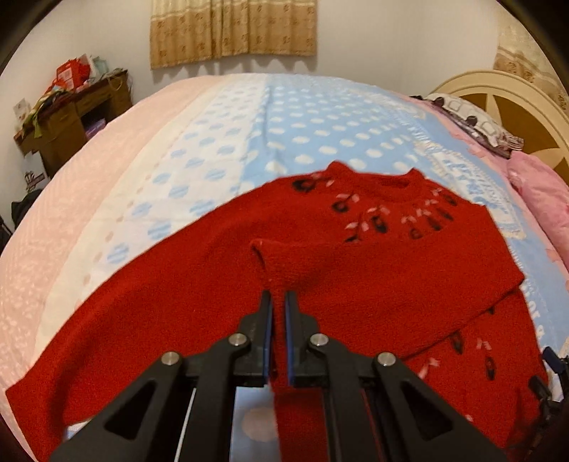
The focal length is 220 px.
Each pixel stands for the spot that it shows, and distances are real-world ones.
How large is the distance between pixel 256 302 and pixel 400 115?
2.457 ft

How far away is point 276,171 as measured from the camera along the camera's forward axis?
284 mm

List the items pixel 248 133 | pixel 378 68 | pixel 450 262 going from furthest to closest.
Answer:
pixel 378 68
pixel 248 133
pixel 450 262

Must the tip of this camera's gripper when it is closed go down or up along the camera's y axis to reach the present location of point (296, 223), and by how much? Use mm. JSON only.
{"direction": "up", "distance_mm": 54}

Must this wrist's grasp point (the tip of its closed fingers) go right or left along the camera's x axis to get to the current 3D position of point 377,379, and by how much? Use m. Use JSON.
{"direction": "right", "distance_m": 0.035}

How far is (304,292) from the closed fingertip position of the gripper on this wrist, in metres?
0.042

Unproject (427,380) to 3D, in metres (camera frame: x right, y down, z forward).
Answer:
(0.123, 0.112, 0.118)

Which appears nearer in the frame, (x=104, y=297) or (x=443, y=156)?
(x=104, y=297)

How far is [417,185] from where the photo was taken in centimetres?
27.9

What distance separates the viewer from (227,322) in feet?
0.512

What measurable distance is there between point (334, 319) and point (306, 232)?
91 mm

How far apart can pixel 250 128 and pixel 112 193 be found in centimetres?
27.7

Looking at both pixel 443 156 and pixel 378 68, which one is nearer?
pixel 443 156

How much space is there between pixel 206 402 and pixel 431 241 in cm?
26.6

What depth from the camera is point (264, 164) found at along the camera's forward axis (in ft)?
0.967

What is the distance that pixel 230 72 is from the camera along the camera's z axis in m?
1.516

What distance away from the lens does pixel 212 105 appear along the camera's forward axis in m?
0.490

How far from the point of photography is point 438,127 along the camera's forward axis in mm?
560

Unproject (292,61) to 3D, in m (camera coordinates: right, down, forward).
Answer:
(0.137, -1.647, 1.461)

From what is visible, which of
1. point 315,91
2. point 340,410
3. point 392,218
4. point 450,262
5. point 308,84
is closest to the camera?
point 340,410

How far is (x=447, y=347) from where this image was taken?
0.134 meters

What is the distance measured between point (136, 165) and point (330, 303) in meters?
0.371

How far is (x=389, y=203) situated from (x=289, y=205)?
0.137m

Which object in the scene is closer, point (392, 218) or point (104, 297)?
point (104, 297)

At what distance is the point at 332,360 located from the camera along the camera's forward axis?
66 millimetres

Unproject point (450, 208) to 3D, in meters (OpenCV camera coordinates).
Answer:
(0.267, -0.052, 0.255)

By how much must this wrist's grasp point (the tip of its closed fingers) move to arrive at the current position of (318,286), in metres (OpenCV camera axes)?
(0.033, 0.001, 0.040)
